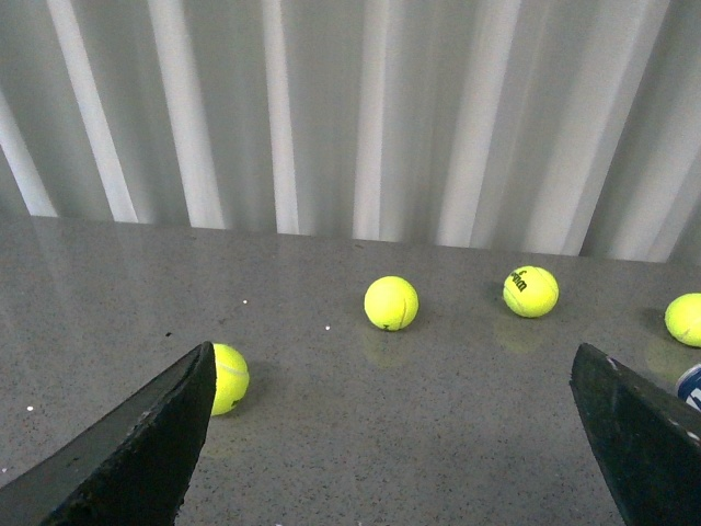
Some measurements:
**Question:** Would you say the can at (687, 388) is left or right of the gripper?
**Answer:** Right.

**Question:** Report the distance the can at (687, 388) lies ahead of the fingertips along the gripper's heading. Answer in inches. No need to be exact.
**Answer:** 8 inches ahead.

